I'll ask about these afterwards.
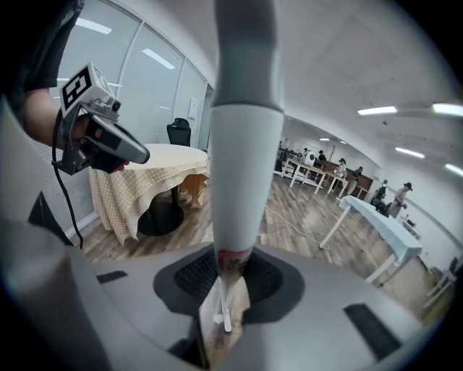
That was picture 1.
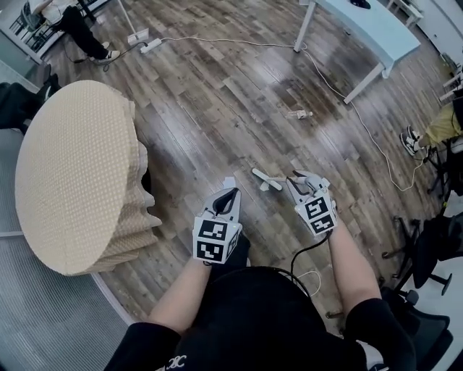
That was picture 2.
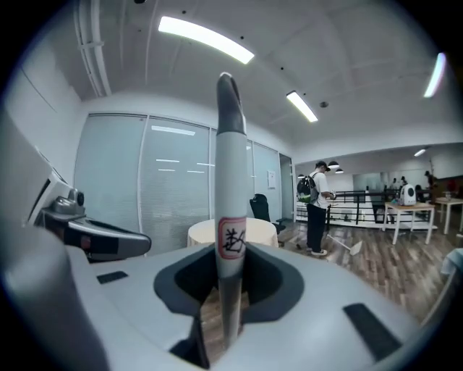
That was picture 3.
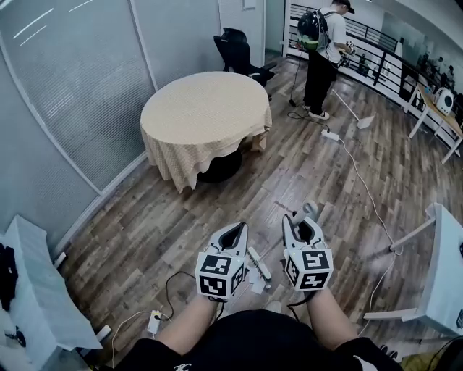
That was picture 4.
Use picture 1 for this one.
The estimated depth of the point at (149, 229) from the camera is 0.90 m.
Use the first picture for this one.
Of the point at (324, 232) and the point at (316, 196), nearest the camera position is the point at (324, 232).
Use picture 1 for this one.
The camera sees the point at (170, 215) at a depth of 1.16 m.
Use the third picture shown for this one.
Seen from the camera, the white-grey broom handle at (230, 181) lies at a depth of 0.07 m.
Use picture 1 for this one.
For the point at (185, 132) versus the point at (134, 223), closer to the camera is the point at (134, 223).
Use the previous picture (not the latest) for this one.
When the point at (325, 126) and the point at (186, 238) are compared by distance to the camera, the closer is the point at (186, 238).
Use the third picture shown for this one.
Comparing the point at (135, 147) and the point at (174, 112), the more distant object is the point at (174, 112).
